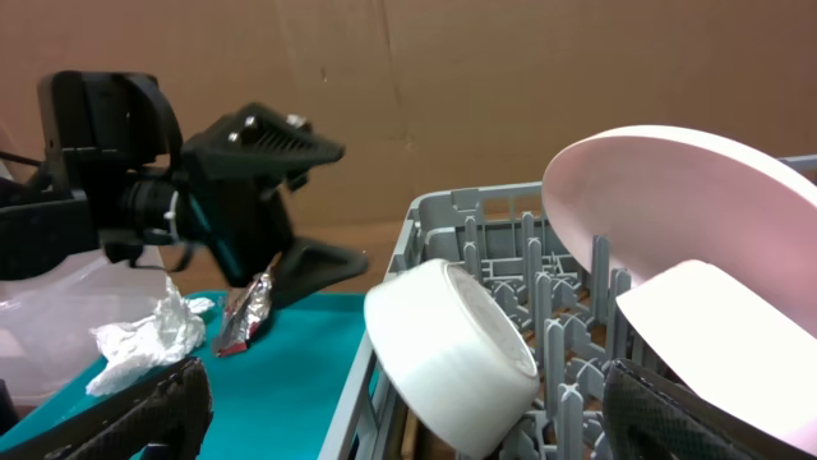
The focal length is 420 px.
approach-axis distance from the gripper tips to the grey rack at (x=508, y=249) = 33 cm
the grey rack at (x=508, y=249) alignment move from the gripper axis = 11 cm to the right, 14 cm down
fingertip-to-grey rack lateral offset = 11 cm to the right
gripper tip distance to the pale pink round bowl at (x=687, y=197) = 22 cm
